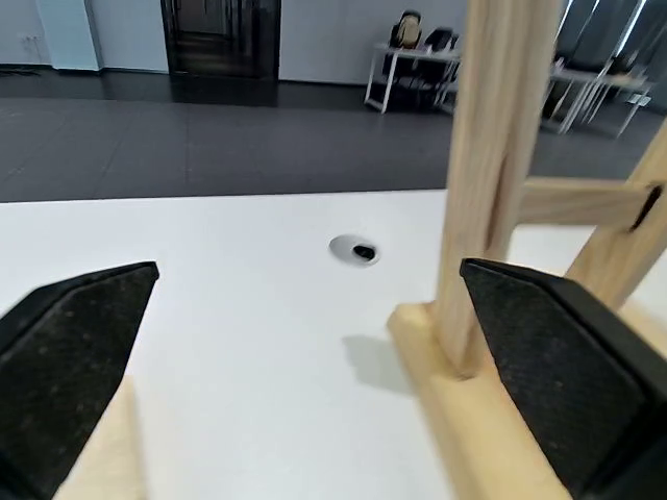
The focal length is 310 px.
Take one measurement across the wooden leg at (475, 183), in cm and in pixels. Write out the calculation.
Physical span ≈ 3.9 cm
Opposite edges: (449, 180), (521, 189)
Apparent span = √((521 - 449)² + (189 - 180)²) = 73 px
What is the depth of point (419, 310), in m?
0.26
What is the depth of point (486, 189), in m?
0.16
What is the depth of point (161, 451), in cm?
17.5
